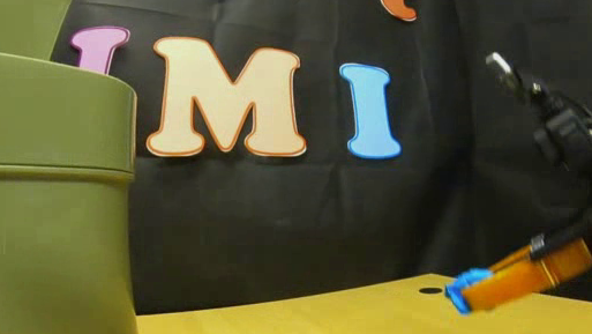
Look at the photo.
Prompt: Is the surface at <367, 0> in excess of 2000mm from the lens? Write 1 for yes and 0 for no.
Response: 0

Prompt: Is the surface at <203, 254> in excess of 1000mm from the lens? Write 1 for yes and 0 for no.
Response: 0

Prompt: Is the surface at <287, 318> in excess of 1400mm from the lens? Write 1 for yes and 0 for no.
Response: 0

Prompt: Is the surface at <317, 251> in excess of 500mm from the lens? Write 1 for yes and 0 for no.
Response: 1

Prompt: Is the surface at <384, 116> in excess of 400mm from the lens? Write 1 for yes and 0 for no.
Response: 1

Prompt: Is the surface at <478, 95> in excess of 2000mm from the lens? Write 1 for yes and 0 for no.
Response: 0

